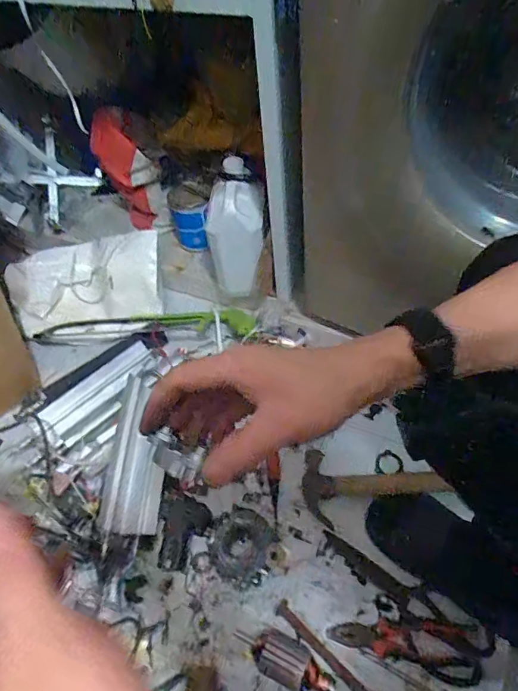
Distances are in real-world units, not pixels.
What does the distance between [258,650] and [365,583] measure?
183mm

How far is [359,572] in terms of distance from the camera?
2.338ft

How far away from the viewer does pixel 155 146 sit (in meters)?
0.994

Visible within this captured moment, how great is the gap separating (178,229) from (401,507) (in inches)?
29.09

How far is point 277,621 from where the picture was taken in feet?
2.230

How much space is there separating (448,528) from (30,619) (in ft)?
2.236

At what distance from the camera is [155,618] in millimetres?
706

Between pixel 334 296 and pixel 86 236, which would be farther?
pixel 86 236

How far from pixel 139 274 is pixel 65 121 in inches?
16.46

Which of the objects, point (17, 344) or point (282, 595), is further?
point (17, 344)

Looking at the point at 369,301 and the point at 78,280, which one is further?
the point at 78,280

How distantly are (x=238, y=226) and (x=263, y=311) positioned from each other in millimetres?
195

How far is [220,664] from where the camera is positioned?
65.5cm

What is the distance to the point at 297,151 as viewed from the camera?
2.298ft

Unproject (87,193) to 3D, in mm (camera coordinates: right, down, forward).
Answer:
(-448, -395, 1215)

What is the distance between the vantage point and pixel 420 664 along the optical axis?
63.7cm

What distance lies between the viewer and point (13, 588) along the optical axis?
168 millimetres

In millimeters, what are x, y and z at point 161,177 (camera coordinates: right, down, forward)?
(-218, -372, 1035)

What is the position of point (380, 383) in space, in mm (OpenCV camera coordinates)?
(80, 25, 307)

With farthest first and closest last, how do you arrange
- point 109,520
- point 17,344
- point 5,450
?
1. point 17,344
2. point 5,450
3. point 109,520

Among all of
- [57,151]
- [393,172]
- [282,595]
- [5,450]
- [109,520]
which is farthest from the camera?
[57,151]

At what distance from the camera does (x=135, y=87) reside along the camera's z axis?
0.867m

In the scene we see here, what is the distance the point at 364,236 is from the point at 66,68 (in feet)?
2.242
